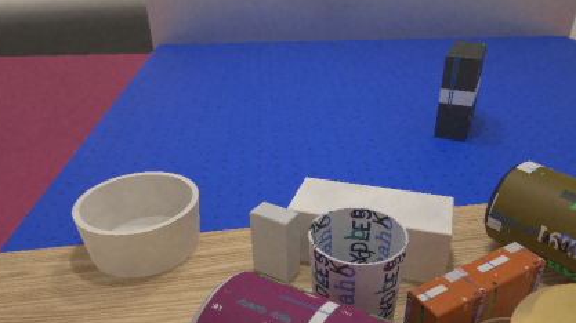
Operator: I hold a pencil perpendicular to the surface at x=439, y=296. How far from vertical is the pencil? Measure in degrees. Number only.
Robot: 0
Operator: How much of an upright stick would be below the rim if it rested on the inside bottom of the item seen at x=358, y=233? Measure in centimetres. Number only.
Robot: 6.8
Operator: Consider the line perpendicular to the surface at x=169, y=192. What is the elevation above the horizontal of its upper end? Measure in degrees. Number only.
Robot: 6
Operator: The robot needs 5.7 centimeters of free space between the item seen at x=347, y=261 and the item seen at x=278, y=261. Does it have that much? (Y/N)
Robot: N
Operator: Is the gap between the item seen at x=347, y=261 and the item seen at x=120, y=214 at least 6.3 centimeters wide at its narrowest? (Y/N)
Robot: Y
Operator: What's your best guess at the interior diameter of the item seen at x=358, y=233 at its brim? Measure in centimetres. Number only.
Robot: 5.2
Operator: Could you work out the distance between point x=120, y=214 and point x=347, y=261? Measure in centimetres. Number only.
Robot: 20.2
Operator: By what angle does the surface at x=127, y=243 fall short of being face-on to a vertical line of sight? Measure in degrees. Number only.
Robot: 85
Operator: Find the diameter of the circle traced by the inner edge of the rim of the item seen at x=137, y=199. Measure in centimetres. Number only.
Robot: 8.0
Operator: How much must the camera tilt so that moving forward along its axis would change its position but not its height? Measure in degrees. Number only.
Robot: 27
